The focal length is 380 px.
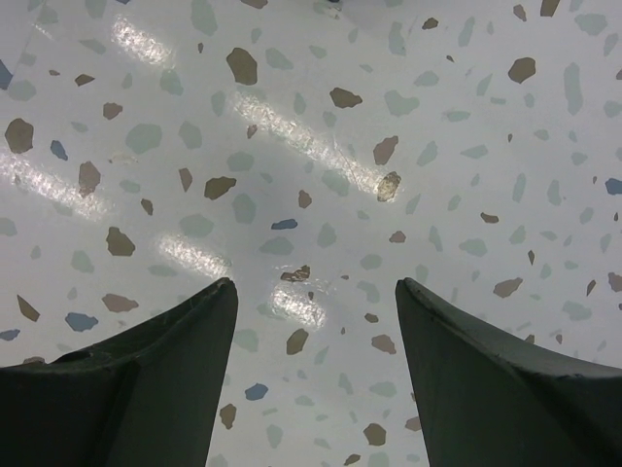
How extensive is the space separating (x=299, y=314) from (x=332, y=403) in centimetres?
7.3

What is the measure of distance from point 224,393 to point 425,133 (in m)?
0.22

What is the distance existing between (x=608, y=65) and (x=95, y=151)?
326mm

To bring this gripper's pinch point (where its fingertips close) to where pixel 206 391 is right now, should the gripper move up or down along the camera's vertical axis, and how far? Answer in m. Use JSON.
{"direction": "down", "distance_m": 0.027}

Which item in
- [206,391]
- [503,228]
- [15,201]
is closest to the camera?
[206,391]

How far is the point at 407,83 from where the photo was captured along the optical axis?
0.764ft

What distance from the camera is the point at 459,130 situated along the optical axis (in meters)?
0.24

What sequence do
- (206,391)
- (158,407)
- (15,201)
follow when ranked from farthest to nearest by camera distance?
(15,201) → (206,391) → (158,407)

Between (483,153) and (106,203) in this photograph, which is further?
(483,153)

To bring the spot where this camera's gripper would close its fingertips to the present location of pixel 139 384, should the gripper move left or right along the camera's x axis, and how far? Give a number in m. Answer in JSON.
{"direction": "left", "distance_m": 0.032}

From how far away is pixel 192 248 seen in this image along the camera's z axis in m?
0.24

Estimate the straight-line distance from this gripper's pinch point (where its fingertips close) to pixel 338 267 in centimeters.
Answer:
10.3

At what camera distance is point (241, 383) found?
0.26m

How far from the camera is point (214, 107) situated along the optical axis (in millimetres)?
221

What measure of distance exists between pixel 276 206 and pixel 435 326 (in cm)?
15.5

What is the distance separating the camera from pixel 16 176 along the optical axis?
0.703 feet

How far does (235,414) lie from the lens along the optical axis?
26.4cm

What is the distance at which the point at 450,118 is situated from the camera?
0.24 meters

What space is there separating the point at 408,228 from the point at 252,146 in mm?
113

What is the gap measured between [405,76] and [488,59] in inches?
2.15

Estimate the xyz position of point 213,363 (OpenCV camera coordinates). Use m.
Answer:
(-0.033, 0.038, 0.118)

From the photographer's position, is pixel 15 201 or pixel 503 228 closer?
pixel 15 201

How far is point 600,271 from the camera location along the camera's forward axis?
11.02 inches

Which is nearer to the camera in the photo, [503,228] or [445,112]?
[445,112]

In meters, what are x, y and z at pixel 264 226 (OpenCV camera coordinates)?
(-0.034, -0.008, 0.240)

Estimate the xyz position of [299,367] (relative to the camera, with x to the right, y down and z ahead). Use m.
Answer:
(-0.013, 0.088, 0.263)

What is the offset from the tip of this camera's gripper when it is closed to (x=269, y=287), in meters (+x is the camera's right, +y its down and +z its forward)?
(-0.030, 0.013, 0.099)
